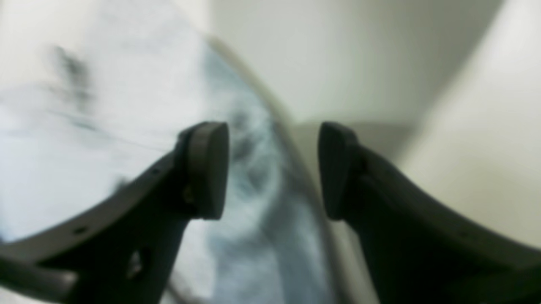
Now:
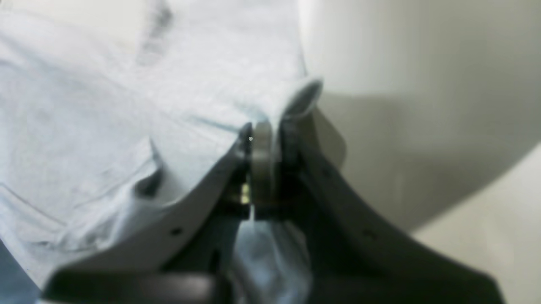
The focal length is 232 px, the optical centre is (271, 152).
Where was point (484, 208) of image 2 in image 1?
[474, 133]
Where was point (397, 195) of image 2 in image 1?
hidden
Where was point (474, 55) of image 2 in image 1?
out of view
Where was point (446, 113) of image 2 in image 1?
[384, 23]
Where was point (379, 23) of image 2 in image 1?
out of view
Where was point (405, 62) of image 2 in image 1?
out of view
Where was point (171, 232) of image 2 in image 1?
on the gripper
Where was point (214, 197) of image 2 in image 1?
on the gripper
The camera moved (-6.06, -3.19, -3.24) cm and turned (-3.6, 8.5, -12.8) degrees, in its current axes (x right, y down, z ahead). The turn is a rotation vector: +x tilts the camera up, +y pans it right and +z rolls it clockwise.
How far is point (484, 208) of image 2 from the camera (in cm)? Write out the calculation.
In image 1: (474, 133)
Lens distortion: small
Without the rotation = (474, 133) rotated by (3.6, -8.5, 12.8) degrees = (421, 158)
Shift in x = 421 - 484 = -63 px
Pixels from centre = 421 - 271 = 150 px
Depth = (focal length * move right - pixels from centre * move ahead) / shift = (232 * (-6.06) - 150 * (-3.24)) / (-63) = (-1405.92 - (-486)) / (-63) = -919.92 / (-63) = 14.6 cm
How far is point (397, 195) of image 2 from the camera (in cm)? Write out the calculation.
In image 1: hidden, so can't triangulate
Depth: about 15.8 cm
